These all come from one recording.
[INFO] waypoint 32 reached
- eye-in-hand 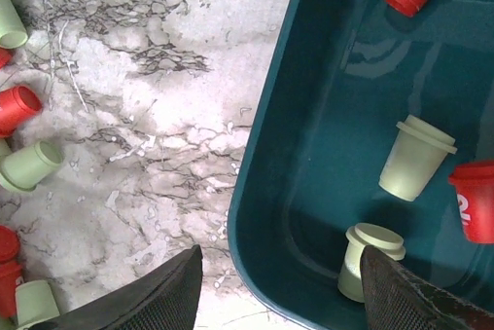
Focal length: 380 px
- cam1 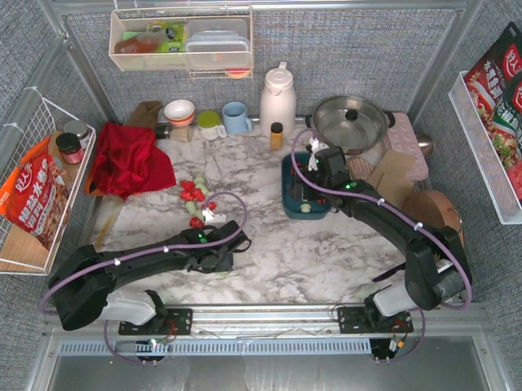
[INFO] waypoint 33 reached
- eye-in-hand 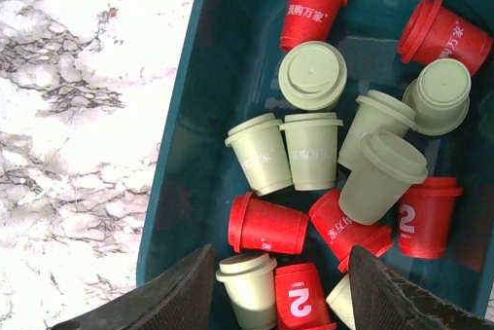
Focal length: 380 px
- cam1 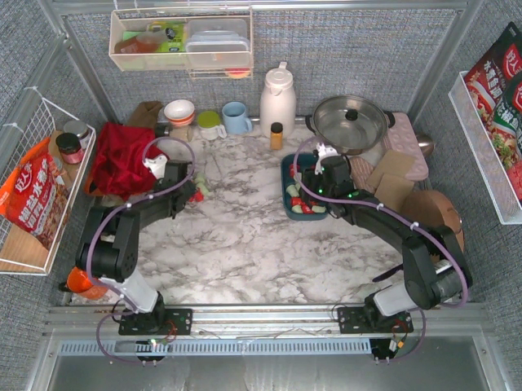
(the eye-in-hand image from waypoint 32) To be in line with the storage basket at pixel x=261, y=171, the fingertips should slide 0.9 centimeters to the left.
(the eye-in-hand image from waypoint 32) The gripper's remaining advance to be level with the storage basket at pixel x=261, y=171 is 7.8 centimeters.
